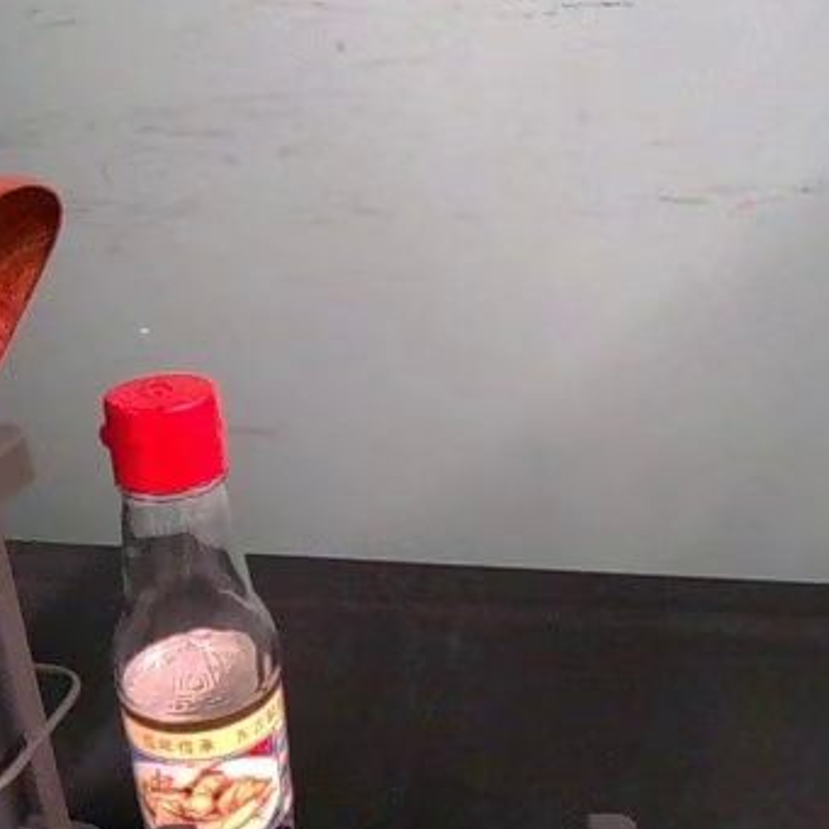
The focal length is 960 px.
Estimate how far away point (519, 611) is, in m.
0.455
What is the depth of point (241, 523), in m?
0.871
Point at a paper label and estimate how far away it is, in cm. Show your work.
Location: (212, 779)
Edge pixels: (145, 815), (294, 789)
Size in the image = √((294 - 145)² + (815 - 789)²) = 151 px
Physical size ≈ 4.8 cm
Distance from the camera = focal length × physical size / size in the image = 960 × 4.8 / 151 = 30.5 cm
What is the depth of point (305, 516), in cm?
85.5
